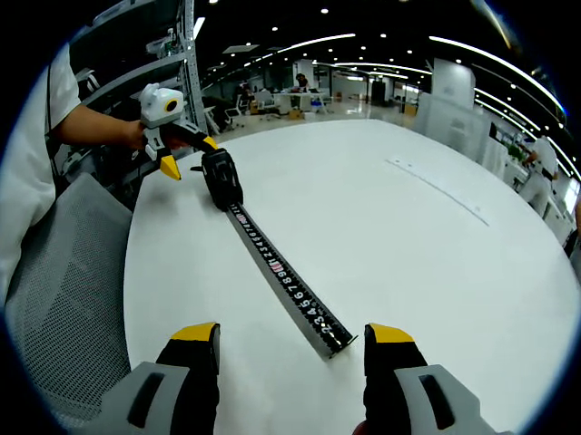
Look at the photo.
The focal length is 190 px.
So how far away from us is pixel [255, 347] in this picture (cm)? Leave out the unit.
14.0
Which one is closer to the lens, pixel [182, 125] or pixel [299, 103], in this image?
pixel [182, 125]
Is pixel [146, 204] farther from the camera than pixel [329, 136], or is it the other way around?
pixel [329, 136]
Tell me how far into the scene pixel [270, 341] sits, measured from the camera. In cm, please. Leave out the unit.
14.5
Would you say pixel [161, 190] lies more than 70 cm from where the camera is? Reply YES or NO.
NO.
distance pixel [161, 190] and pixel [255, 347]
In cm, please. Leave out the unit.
40.1
